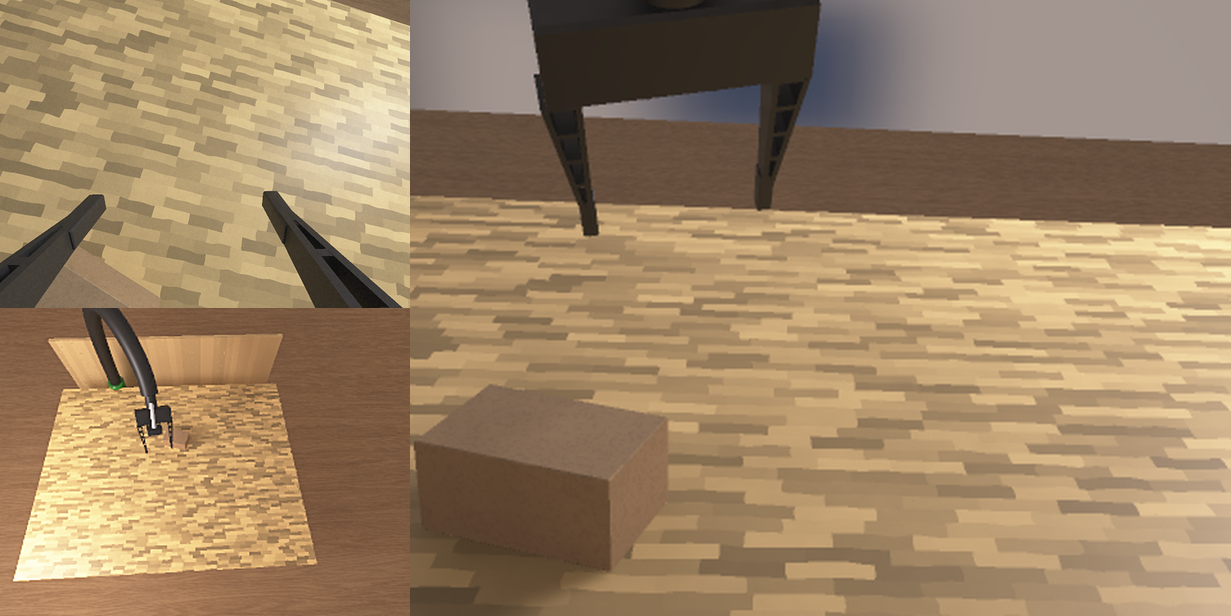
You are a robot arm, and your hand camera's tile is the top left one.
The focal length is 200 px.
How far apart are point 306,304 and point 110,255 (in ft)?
0.799

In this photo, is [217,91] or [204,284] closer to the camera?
[204,284]

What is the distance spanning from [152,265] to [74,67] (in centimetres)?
29.0

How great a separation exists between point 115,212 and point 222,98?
218mm

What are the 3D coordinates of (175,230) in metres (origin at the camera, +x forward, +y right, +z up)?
(0.246, -0.036, -0.095)

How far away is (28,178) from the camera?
24.0cm

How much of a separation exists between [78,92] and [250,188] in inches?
10.81

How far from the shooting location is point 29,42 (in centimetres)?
28.9

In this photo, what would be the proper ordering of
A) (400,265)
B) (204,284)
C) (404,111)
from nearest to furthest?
(204,284), (400,265), (404,111)

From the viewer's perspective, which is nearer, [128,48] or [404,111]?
[128,48]

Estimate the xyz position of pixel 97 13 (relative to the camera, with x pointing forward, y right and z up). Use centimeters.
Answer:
(32.0, -17.3, 22.7)

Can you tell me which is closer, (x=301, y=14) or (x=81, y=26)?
(x=81, y=26)

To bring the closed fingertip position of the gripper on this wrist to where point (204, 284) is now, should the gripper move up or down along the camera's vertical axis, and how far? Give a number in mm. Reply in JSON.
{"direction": "down", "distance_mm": 125}

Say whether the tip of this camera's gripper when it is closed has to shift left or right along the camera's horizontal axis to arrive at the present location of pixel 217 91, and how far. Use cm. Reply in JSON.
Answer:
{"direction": "right", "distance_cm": 3.2}

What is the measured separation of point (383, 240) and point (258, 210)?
18.6 centimetres

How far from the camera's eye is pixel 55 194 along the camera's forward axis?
0.239 meters

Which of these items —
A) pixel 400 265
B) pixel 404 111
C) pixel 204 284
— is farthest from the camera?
pixel 404 111

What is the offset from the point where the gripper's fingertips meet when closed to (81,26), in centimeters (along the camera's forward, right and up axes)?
(18.6, -17.9, 22.6)

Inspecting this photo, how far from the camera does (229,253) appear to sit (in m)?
0.248

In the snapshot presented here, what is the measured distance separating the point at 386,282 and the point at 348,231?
0.250ft

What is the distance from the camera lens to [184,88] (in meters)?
0.304

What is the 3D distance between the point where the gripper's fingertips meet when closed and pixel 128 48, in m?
0.289

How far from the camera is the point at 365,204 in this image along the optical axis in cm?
29.2

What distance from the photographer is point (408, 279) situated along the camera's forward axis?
27.0 centimetres

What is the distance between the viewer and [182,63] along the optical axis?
0.316 metres

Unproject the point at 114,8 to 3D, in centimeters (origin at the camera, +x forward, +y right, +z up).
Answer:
(32.7, -14.9, 23.9)

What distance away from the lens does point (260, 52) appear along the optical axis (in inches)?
13.56
